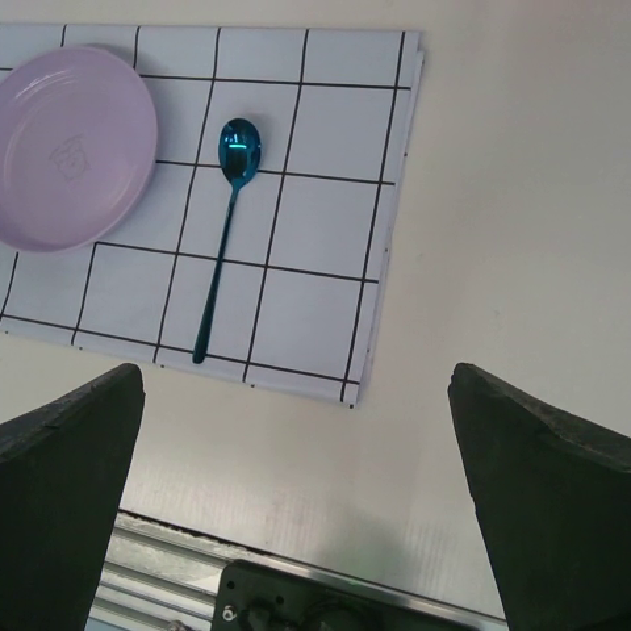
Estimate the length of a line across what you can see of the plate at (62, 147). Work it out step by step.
Actual span ~ 19.2 cm
Opposite edges: (61, 49), (61, 250)
Apparent span = 250 - 49 = 201 px
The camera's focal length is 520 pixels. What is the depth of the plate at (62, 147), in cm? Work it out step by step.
Distance = focal length * actual span / apparent span = 520 * 19.2 / 201 = 49.7 cm
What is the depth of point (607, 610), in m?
0.077
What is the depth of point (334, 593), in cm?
38.0
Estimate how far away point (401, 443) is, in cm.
39.2
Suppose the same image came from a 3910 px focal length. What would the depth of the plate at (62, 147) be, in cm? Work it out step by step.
Distance = focal length * actual span / apparent span = 3910 * 19.2 / 201 = 373.5 cm
